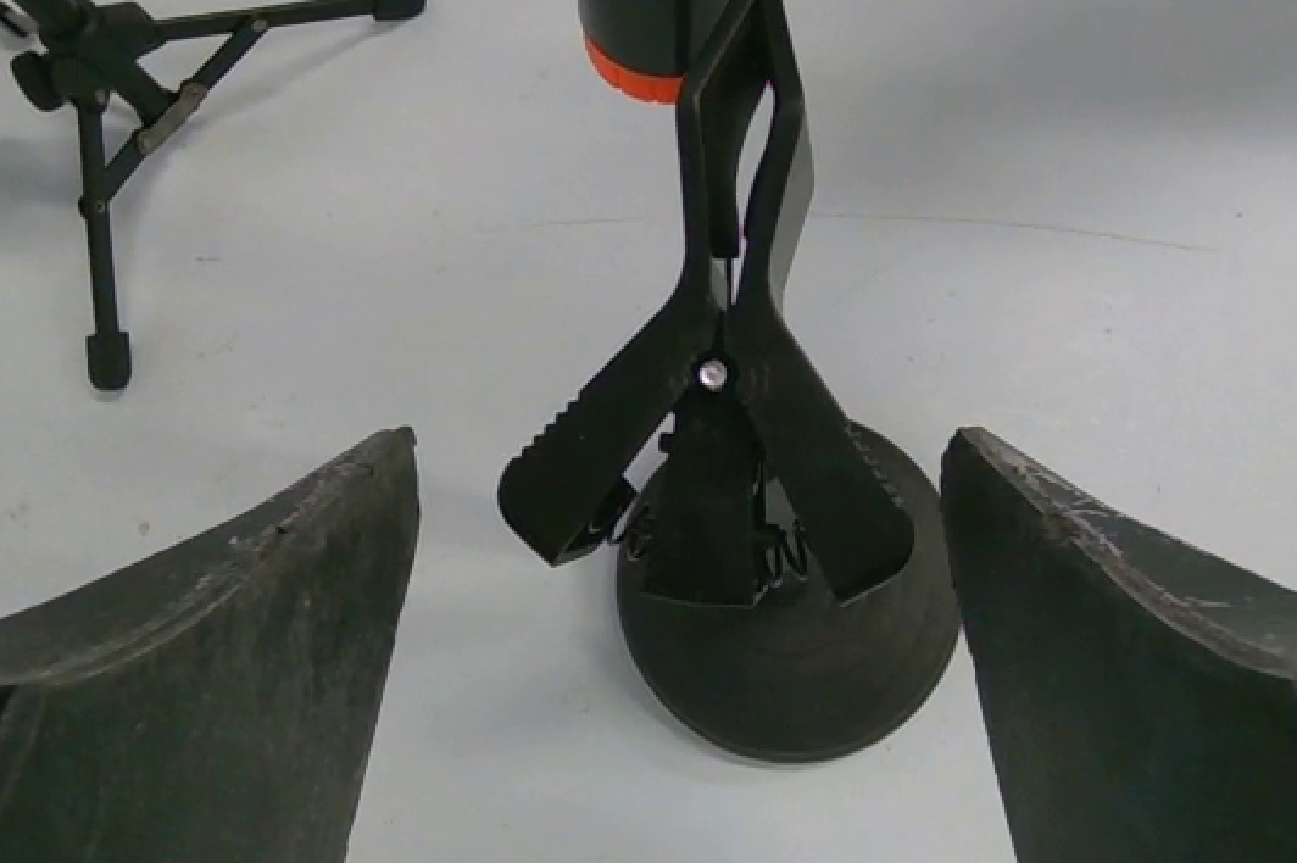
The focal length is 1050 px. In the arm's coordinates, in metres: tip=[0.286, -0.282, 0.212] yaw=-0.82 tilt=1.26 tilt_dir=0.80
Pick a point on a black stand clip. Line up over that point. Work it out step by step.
Black stand clip: at (793, 661)
Where the gripper would land: (678, 454)
Error right in the picture ~ 0.004 m
Error up in the picture ~ -0.016 m
Picture right, in the arm's axes = (cos(yaw), sin(yaw)) = (cos(-0.82), sin(-0.82)) = (0.682, -0.731)
Picture up, in the arm's axes = (-sin(yaw), cos(yaw)) = (0.731, 0.682)
Move = error right * picture right + error up * picture up = 0.004 * (0.682, -0.731) + (-0.016) * (0.731, 0.682) = (-0.009, -0.014) m
Target = tip + move = (0.286, -0.282) + (-0.009, -0.014) = (0.277, -0.296) m
Distance to move = sqrt((-0.009)**2 + (-0.014)**2) = 0.017 m
Already lined up (within 0.02 m)? 0.017 < 0.02, so yes
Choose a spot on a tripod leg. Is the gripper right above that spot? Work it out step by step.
Tripod leg: at (110, 342)
Where the gripper would land: (678, 454)
Error right in the picture ~ -0.244 m
Error up in the picture ~ 0.099 m
Picture right, in the arm's axes = (cos(yaw), sin(yaw)) = (cos(-0.82), sin(-0.82)) = (0.682, -0.731)
Picture up, in the arm's axes = (-sin(yaw), cos(yaw)) = (0.731, 0.682)
Move = error right * picture right + error up * picture up = -0.244 * (0.682, -0.731) + 0.099 * (0.731, 0.682) = (-0.094, 0.246) m
Target = tip + move = (0.286, -0.282) + (-0.094, 0.246) = (0.192, -0.036) m
Distance to move = sqrt((-0.094)**2 + 0.246**2) = 0.263 m
Lined up (within 0.02 m)? 0.263 >= 0.02, so no
